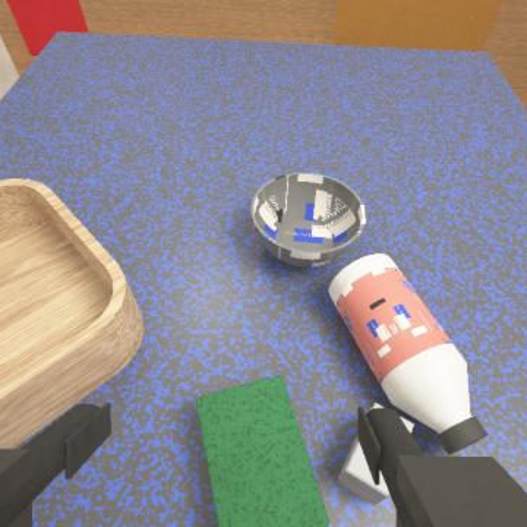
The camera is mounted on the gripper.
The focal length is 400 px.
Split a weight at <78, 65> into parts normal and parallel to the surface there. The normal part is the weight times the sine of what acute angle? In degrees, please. 90°
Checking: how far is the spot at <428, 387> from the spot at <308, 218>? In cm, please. 22 cm
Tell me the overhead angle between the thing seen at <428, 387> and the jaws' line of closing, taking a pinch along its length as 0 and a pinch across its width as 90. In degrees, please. 67°
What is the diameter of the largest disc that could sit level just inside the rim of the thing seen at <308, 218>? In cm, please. 10 cm
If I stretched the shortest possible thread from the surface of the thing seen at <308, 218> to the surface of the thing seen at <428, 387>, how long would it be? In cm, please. 2 cm
